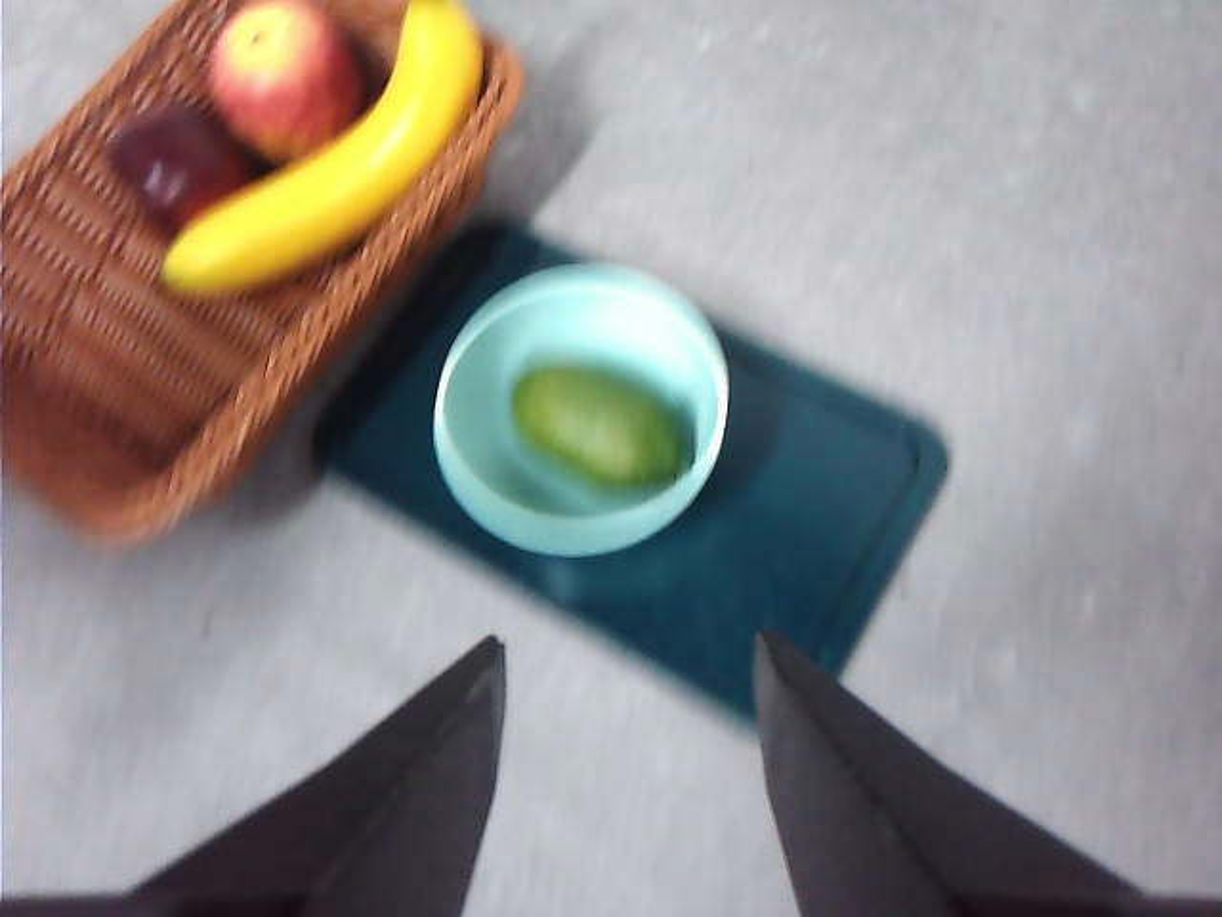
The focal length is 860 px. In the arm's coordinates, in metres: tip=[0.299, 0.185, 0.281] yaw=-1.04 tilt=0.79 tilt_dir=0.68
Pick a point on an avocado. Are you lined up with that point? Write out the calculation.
Avocado: at (596, 426)
Where the gripper would land if it went straight down: (711, 771)
Error right in the picture ~ -0.040 m
Error up in the picture ~ 0.128 m
Picture right, in the arm's axes = (cos(yaw), sin(yaw)) = (cos(-1.04), sin(-1.04)) = (0.506, -0.862)
Picture up, in the arm's axes = (-sin(yaw), cos(yaw)) = (0.862, 0.506)
Move = error right * picture right + error up * picture up = -0.040 * (0.506, -0.862) + 0.128 * (0.862, 0.506) = (0.090, 0.099) m
Target = tip + move = (0.299, 0.185) + (0.090, 0.099) = (0.389, 0.284) m
Distance to move = sqrt(0.090**2 + 0.099**2) = 0.134 m
Lined up (within 0.02 m)? 0.134 >= 0.02, so no
